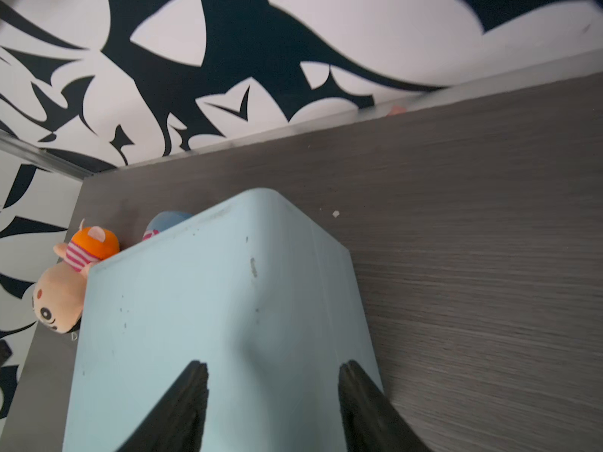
- The point at (x=142, y=401) — depth?
- Approx. 4.9 in.
- What distance separates the point at (x=62, y=312) from the camera?
- Approx. 15.1 in.
- Please give distance of the point at (x=122, y=32) from the point at (x=62, y=312).
- Approx. 16.0 in.
- Does the point at (x=346, y=28) lie farther from the camera than the point at (x=198, y=136)? (yes/no)
- No.
